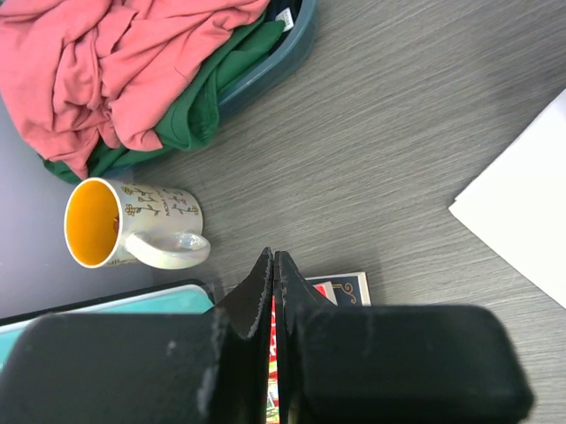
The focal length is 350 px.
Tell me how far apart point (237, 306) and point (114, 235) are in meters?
0.339

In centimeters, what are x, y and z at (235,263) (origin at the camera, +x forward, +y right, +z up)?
(39.6, -5.5, -5.7)

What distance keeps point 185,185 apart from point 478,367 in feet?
1.417

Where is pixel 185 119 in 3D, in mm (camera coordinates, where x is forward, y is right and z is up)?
(283, -81, 77)

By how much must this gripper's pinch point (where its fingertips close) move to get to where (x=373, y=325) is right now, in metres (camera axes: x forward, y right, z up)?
(-0.116, 0.012, 0.007)

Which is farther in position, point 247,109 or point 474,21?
point 247,109

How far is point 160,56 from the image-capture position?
306mm

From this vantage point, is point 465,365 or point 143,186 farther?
point 143,186

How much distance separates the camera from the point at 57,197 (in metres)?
0.416

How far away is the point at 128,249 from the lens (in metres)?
0.318

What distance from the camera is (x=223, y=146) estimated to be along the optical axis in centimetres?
41.1

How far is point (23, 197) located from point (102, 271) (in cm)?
12.1

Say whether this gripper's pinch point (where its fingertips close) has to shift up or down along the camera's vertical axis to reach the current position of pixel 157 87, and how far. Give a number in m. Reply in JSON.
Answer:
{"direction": "up", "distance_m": 0.129}

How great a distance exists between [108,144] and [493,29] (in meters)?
0.379

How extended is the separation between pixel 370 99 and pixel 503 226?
0.162 m

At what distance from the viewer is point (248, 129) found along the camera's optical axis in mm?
396

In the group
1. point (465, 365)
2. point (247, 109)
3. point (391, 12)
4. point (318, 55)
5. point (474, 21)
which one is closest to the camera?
point (465, 365)

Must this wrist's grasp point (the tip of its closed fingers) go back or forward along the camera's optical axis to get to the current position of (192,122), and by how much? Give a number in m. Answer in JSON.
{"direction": "forward", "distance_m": 0.162}

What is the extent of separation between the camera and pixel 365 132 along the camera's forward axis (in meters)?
0.334

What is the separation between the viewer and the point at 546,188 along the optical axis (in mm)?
266

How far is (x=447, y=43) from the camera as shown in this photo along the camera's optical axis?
30.3cm

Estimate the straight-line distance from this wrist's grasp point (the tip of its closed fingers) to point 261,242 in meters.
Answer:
0.234

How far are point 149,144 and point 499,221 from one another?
306mm

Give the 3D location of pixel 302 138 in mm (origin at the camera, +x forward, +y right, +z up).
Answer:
(365, 19, 80)

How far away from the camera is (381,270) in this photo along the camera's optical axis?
32.2 centimetres

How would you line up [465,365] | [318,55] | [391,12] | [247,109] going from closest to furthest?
[465,365]
[391,12]
[318,55]
[247,109]

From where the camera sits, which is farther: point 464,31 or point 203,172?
point 203,172
